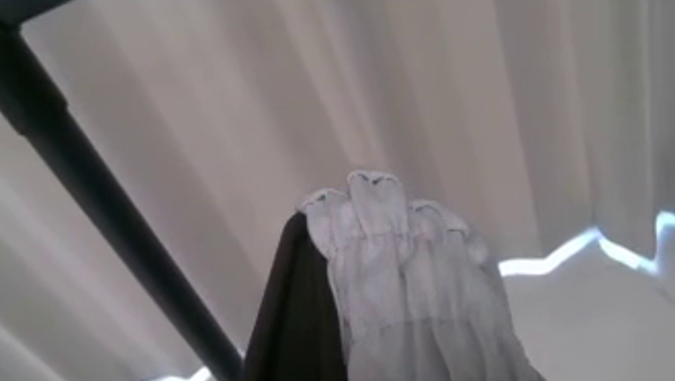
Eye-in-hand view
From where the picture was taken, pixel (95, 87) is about 1015 millimetres away.
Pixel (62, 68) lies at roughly 970 millimetres from the camera.
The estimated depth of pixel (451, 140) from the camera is 1236 millimetres.
